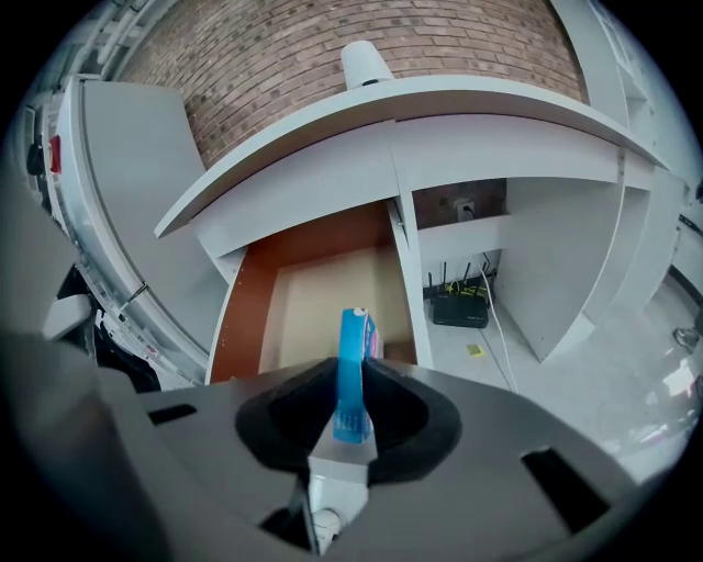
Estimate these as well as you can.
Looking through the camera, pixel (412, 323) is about 14.5 centimeters away.
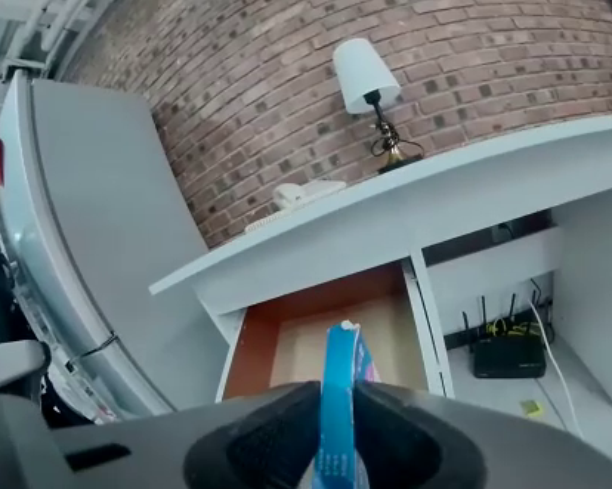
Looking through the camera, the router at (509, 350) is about 53.0 centimeters away.
